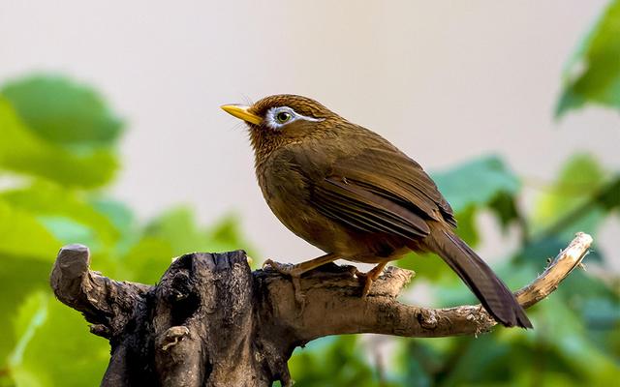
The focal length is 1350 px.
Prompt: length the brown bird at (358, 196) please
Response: 21.0 cm.

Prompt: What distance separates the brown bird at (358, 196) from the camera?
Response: Roughly 73.9 cm.

